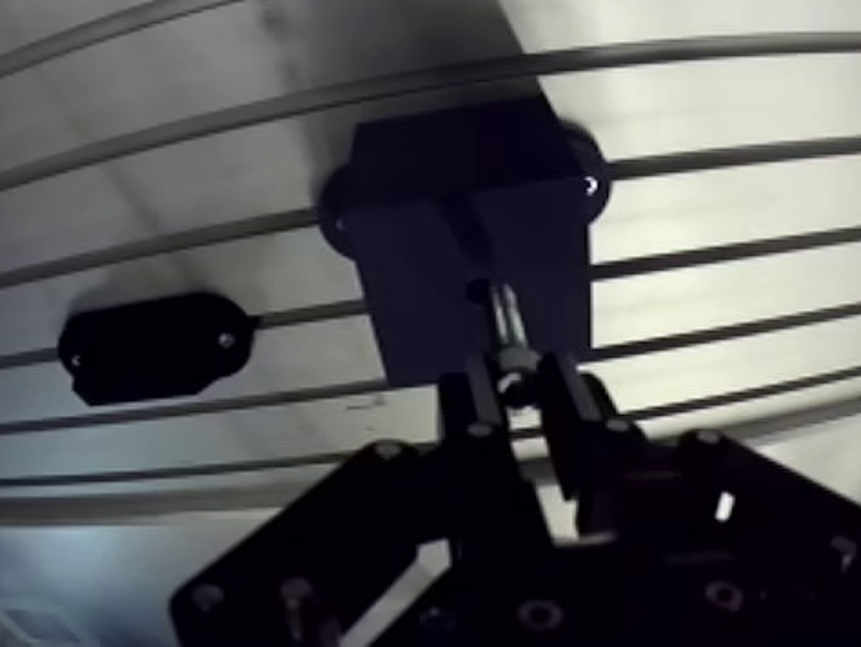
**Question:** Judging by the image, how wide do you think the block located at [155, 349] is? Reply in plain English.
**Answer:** The physical width of the block located at [155, 349] comes out to 0.045 metres.

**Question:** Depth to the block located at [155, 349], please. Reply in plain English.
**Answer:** The camera is separated from the block located at [155, 349] by 0.311 metres.

